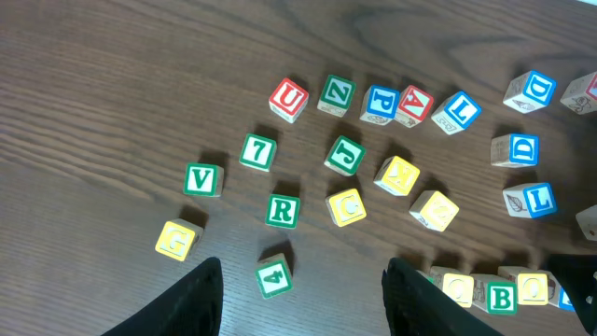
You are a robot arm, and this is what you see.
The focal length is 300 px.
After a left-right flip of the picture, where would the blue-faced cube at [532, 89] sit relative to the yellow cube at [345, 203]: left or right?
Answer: left
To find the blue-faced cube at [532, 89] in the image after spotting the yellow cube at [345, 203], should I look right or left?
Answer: right
